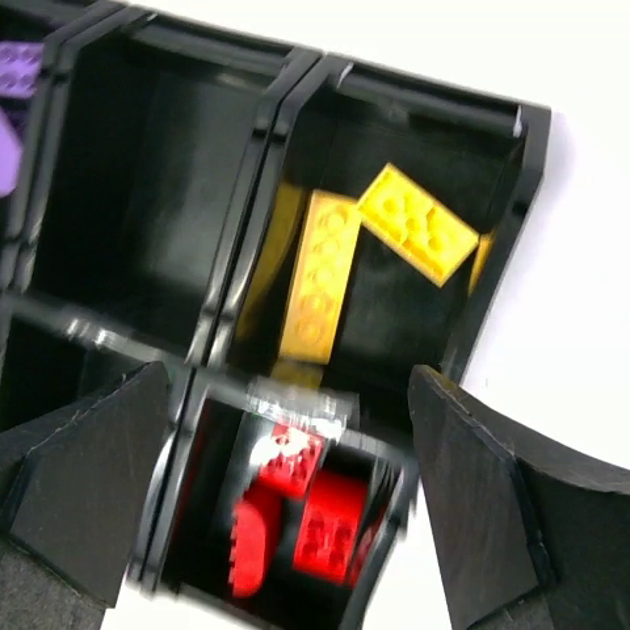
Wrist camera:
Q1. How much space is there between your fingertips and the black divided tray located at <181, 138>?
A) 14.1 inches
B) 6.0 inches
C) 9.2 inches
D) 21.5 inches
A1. C

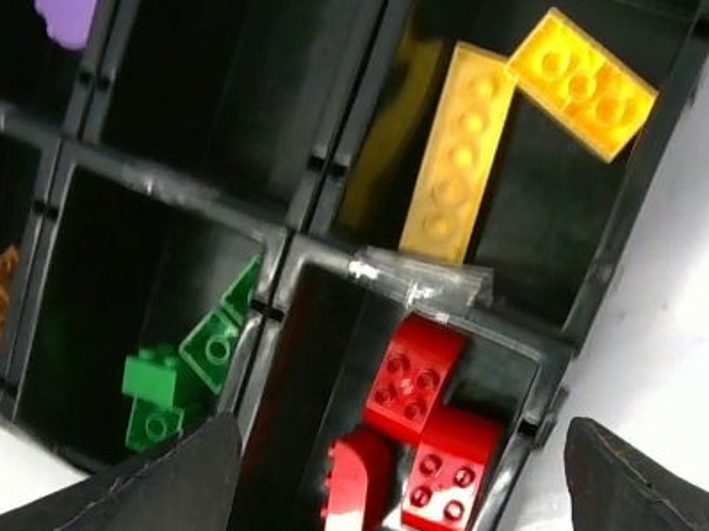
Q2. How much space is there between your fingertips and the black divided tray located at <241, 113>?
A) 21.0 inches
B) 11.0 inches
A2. B

